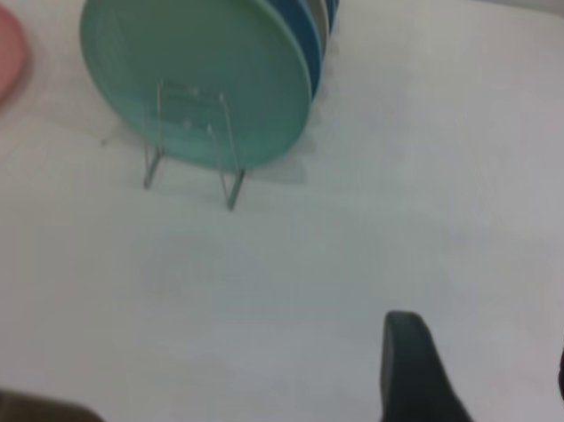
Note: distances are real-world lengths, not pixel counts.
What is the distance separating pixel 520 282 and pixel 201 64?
33.3 cm

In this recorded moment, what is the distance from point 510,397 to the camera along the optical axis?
1.402ft

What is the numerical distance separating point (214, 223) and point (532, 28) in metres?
0.474

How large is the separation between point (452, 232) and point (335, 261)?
116 mm

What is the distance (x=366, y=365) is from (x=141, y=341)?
18.0cm

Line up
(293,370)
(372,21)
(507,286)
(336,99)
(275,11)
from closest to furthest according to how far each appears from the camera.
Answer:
(275,11)
(293,370)
(507,286)
(336,99)
(372,21)

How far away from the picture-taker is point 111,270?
1.527 ft

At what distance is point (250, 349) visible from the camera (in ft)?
1.428

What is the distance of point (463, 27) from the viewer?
0.669m

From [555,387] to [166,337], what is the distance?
0.312 m

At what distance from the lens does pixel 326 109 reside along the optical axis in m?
0.583

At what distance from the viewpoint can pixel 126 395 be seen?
411 millimetres

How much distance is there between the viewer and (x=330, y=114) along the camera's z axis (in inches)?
22.80

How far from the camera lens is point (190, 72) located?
0.445 m

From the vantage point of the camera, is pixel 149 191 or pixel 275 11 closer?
pixel 275 11

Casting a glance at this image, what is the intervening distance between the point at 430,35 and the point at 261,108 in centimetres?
31.1

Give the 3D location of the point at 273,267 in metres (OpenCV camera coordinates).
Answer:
(-0.007, 0.050, 0.475)

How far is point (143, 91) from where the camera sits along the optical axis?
47.9 centimetres

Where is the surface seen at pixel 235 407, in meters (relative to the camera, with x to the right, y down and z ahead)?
(-0.035, 0.149, 0.411)

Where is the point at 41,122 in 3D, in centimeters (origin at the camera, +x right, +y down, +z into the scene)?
(-24.2, -9.0, 54.8)

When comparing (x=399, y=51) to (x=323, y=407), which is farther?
(x=399, y=51)

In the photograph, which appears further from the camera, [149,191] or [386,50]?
[386,50]

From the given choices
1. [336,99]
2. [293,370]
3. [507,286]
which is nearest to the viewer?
[293,370]
